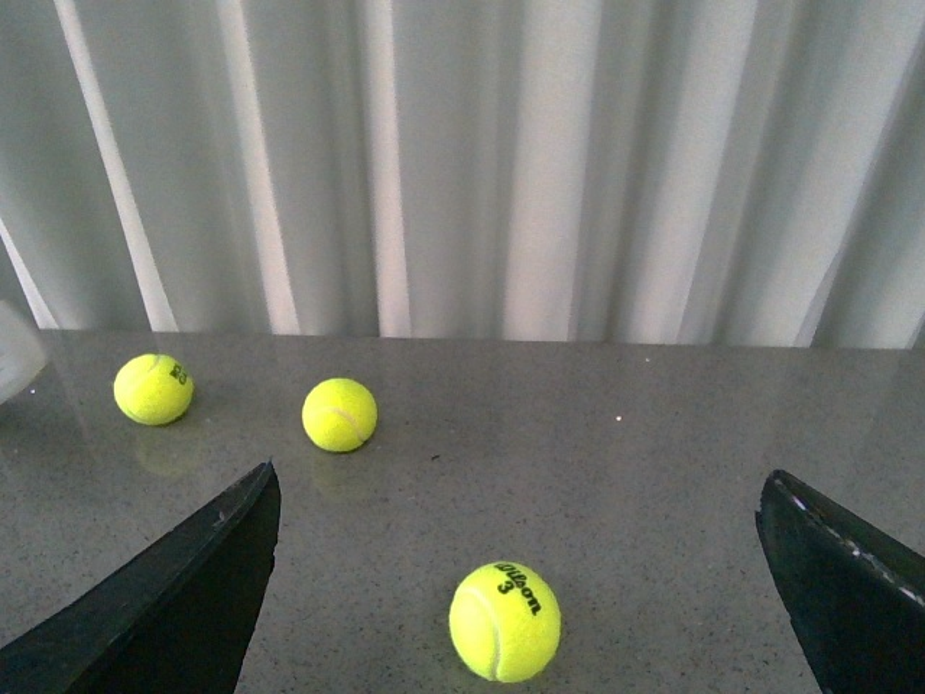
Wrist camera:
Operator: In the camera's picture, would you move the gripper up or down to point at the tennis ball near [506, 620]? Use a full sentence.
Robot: For pointing at the tennis ball near [506, 620], the required shift in the wrist image is down.
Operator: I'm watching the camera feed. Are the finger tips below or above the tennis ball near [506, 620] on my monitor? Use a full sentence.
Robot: In the picture, the finger tips are above the tennis ball near [506, 620].
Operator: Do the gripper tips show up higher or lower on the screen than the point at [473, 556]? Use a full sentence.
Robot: The gripper tips are higher in the image.
